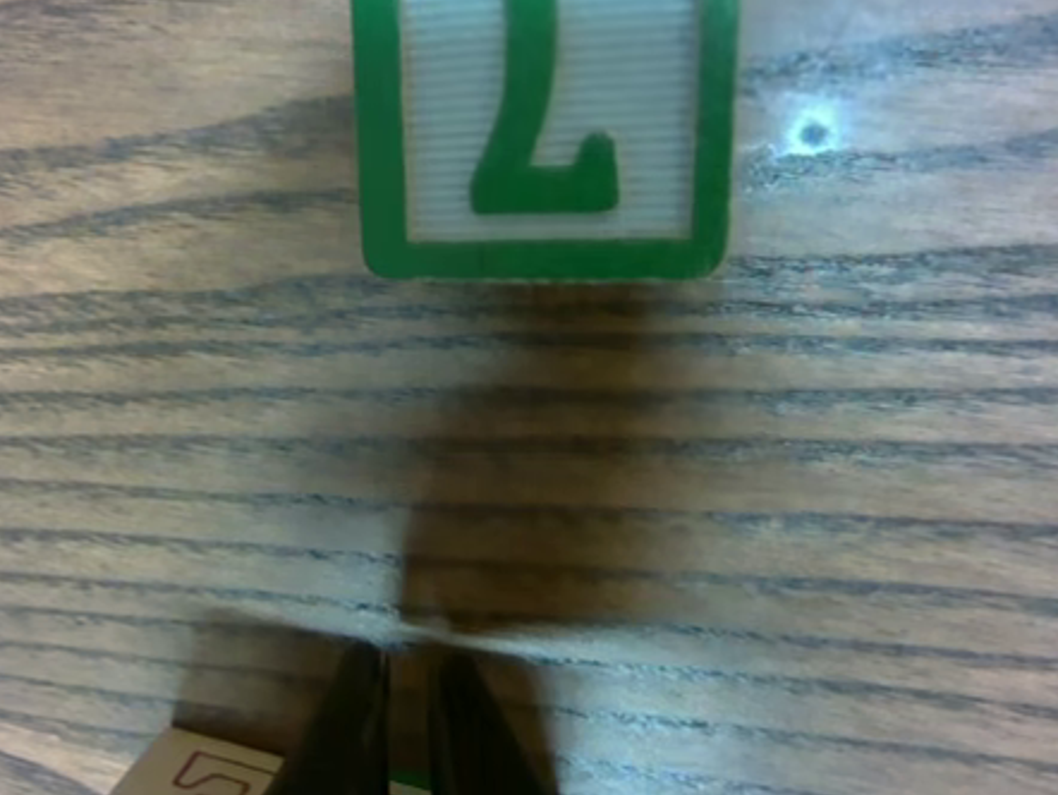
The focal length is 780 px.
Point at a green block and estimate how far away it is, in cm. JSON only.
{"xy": [544, 82], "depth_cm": 6.0}
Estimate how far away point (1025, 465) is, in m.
0.087
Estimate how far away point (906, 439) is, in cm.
8.9
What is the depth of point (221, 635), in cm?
11.5
